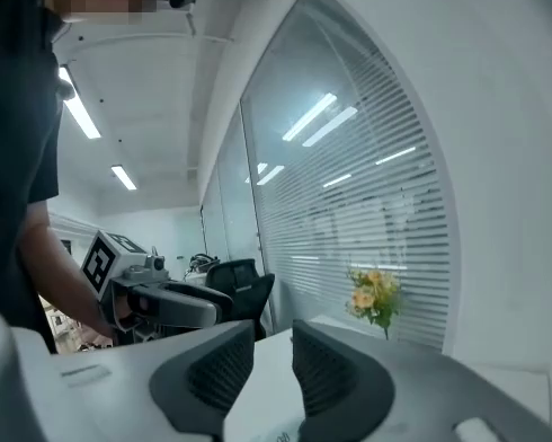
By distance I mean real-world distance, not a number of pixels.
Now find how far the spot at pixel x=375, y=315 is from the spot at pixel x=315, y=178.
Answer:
Around 579 mm.
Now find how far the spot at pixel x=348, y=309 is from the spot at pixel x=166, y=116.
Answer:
Around 3410 mm.
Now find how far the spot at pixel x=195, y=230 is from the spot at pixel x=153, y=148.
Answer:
Around 2275 mm.
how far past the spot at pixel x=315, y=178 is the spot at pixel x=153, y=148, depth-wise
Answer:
Roughly 2111 mm.
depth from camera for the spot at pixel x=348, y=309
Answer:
Roughly 444 mm from the viewpoint.
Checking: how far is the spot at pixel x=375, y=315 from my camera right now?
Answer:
Somewhere near 392 mm.
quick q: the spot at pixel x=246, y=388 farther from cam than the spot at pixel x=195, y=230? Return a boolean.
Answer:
False
